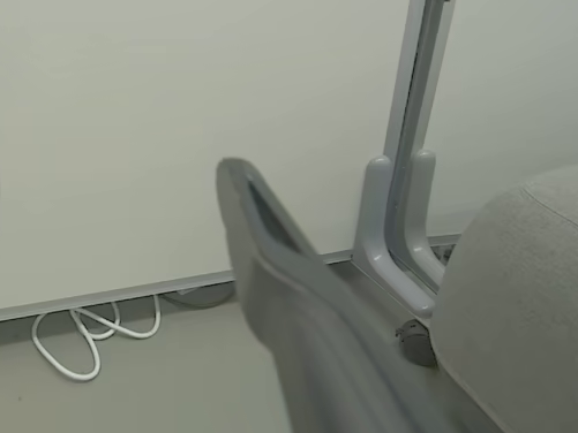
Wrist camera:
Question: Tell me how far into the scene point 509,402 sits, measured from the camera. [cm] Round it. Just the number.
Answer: 64

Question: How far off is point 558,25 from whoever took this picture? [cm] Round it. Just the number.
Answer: 94

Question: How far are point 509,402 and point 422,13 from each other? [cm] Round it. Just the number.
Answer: 49

